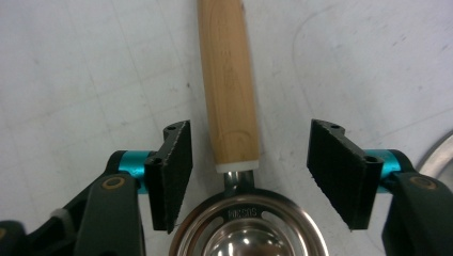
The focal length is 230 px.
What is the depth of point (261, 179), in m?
0.121
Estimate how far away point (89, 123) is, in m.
0.122
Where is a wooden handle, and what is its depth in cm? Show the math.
Location: (223, 43)
Opposite edges: (204, 87), (251, 82)
Size in pixels = √((251 - 204)² + (87 - 82)²) = 47 px
Physical size ≈ 2.2 cm
Depth = focal length · physical size / size in pixels = 230 · 2.2 / 47 = 10.8 cm
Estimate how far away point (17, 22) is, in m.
0.126
